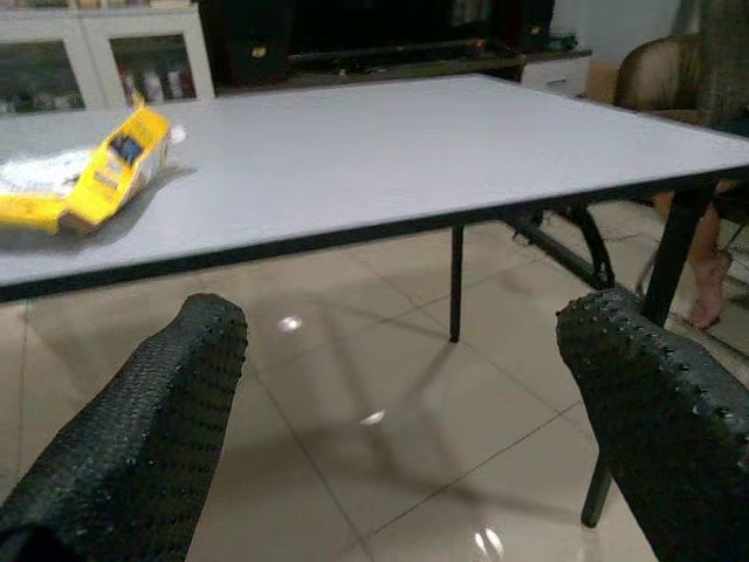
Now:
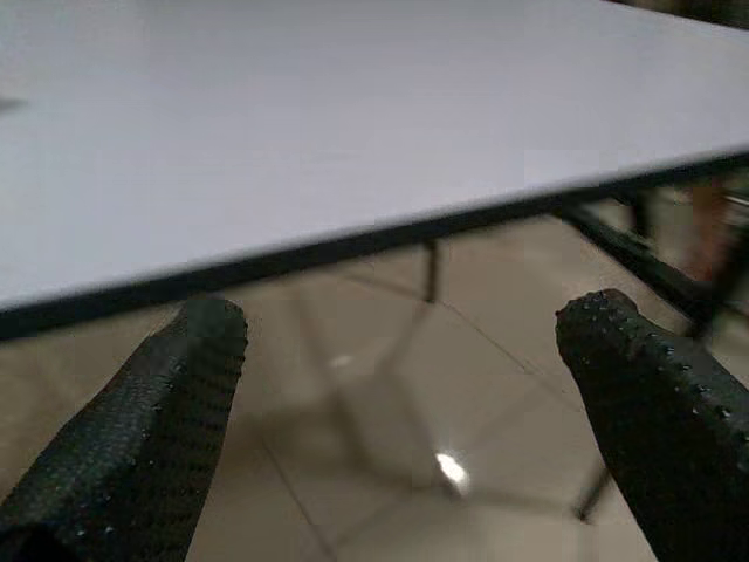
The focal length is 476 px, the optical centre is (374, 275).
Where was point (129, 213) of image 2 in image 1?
[268, 212]
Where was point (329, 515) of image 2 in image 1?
[362, 512]
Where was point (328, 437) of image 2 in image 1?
[362, 448]
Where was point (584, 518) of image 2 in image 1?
[588, 523]
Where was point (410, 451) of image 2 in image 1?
[432, 462]
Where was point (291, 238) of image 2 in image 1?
[346, 220]
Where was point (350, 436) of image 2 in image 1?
[381, 448]
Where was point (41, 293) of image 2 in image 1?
[238, 238]
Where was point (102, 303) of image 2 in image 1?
[261, 245]
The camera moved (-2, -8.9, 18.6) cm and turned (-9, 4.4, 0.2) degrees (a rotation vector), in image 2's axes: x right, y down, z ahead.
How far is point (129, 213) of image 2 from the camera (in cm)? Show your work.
In image 1: (268, 212)
Lens distortion: small
With the camera's turn undone = (268, 212) rotated by (9, -4.4, -0.2) degrees = (224, 132)
Shift in x = 224 - 129 = 95 px
Pixels from centre = 224 - 374 = -150 px
Depth = (focal length × move right - pixels from centre × move ahead) / shift = (476 × (-2) - (-150) × 18.6) / 95 = (-952 - (-2790)) / 95 = 1838 / 95 = 19.3 cm
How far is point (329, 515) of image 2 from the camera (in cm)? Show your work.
In image 1: (362, 512)
Lens distortion: small
With the camera's turn undone = (362, 512) rotated by (9, -4.4, -0.2) degrees = (328, 426)
Shift in y = 426 - 515 = -89 px
Pixels from centre = 426 - 275 = 151 px
Depth = (focal length × move down - pixels from centre × move ahead) / shift = (476 × (-8.9) - 151 × 18.6) / (-89) = (-4236.4 - 2808.6) / (-89) = -7045 / (-89) = 79.2 cm
